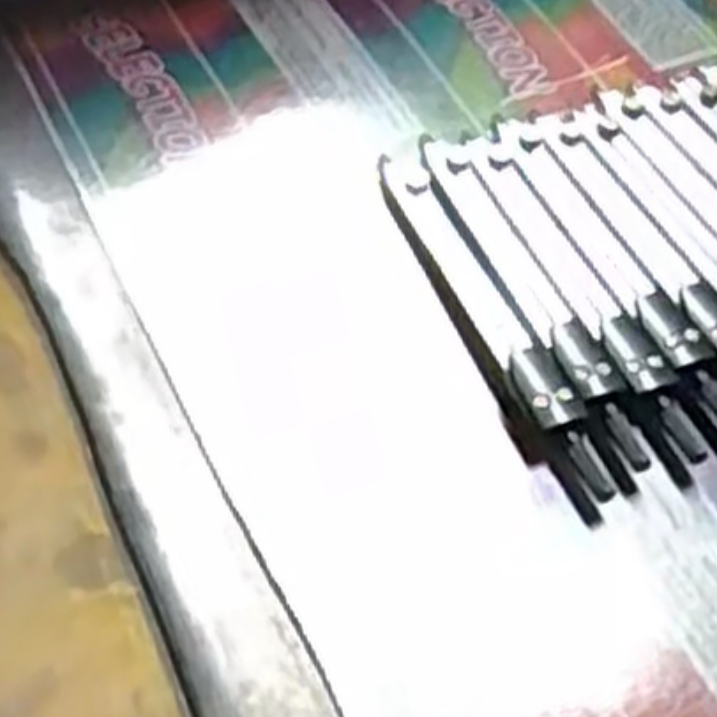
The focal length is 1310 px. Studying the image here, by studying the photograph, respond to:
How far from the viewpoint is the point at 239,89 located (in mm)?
392

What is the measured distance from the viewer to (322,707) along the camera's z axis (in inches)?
10.84

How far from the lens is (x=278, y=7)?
404 millimetres

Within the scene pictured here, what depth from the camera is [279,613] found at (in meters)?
0.288

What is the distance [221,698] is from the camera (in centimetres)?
27.4

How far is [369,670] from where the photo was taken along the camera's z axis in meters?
0.300

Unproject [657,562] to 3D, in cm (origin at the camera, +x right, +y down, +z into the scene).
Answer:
(6.6, 4.5, 31.4)

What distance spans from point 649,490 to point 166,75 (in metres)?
0.180

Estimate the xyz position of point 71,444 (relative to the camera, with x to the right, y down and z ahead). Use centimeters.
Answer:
(-6.7, 2.0, 30.9)

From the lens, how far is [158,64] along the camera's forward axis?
15.19 inches

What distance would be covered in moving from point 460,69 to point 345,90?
3.8 cm

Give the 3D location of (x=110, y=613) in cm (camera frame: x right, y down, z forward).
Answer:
(-5.2, 5.3, 28.2)

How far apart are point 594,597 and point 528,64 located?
177 millimetres

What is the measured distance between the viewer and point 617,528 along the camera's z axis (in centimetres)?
31.7

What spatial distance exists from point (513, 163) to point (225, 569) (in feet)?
0.499

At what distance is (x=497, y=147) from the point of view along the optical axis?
378 mm

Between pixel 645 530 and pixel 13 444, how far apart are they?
14.7 cm
